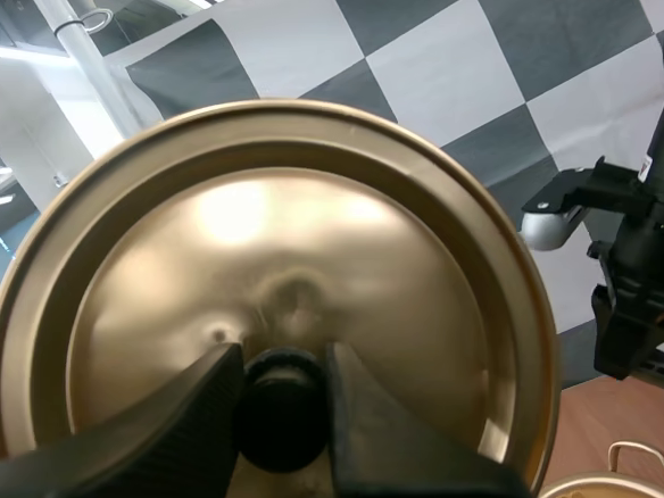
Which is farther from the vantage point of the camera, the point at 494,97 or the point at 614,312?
the point at 494,97

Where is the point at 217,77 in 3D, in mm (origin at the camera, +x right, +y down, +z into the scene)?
(-167, -250, 644)

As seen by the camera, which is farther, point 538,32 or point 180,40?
point 180,40

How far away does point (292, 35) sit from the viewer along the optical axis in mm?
614

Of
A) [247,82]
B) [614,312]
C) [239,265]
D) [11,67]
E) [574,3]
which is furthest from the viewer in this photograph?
[11,67]

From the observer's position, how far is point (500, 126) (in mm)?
591

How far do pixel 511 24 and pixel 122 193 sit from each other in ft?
1.891

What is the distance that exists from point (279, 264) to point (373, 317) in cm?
3.5

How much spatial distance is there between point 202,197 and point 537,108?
1.829 ft

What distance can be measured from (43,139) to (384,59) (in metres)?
4.399

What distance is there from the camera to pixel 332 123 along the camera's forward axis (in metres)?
0.144

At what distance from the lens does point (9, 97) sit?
3944 millimetres

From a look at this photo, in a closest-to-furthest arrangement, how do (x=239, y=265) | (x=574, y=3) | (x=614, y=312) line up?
(x=239, y=265) < (x=614, y=312) < (x=574, y=3)

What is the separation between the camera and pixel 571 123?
0.573 metres

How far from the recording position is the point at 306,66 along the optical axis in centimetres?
61.9

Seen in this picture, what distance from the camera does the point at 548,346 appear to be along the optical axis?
0.469ft

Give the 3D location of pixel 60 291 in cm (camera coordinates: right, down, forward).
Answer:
(-8.4, 1.3, 13.6)

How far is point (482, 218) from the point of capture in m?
0.144

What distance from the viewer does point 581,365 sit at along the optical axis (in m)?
0.622

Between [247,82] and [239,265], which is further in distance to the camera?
[247,82]

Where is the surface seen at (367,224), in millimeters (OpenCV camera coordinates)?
(12, -8, 148)

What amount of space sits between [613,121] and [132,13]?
467.6 cm

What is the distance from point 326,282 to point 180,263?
4.8cm
